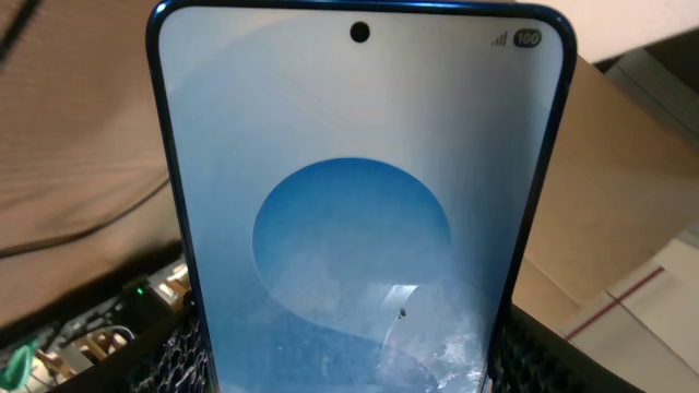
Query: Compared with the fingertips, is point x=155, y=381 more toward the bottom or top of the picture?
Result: bottom
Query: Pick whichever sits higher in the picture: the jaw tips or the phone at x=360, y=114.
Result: the phone at x=360, y=114
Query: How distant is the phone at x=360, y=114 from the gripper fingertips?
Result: roughly 5.6 centimetres
